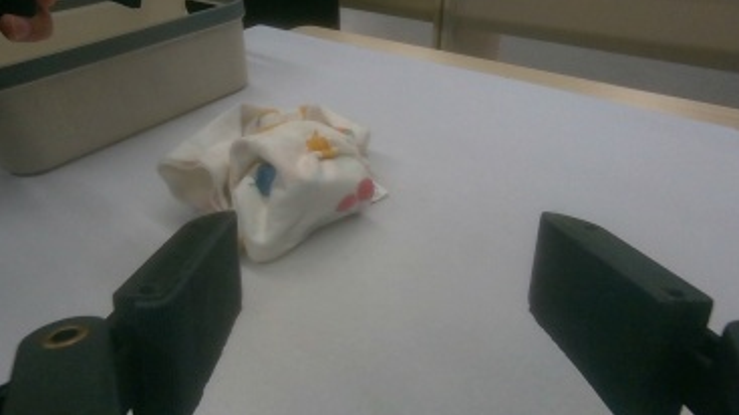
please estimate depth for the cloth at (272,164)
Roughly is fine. It's roughly 25 centimetres from the lens.
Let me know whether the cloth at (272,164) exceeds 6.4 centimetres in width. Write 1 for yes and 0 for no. 1
